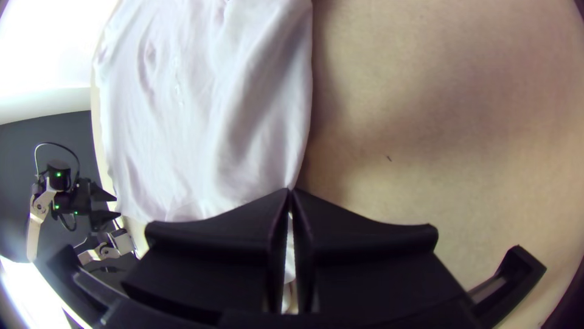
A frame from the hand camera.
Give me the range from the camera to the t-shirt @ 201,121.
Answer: Roughly 170mm.
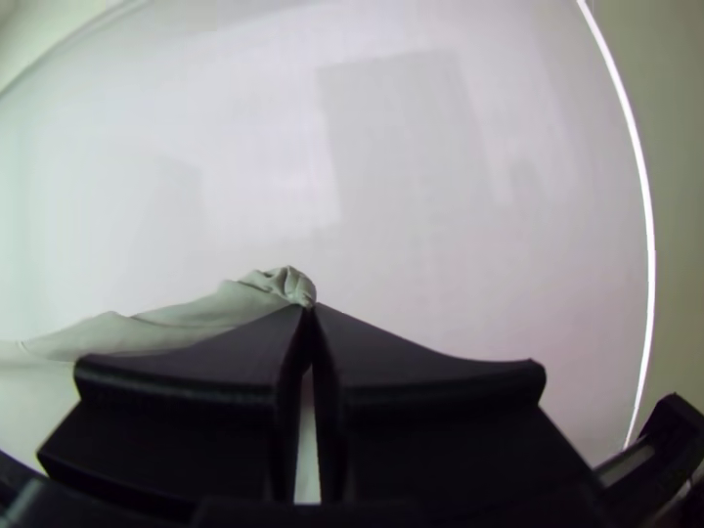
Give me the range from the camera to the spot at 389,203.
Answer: Roughly 459mm.
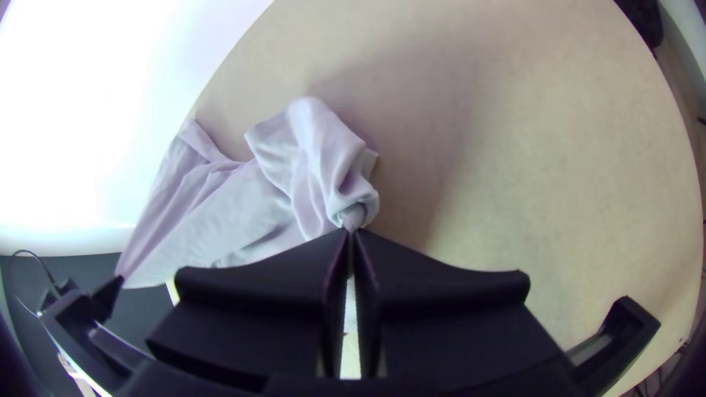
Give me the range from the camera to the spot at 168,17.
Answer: Roughly 278mm.
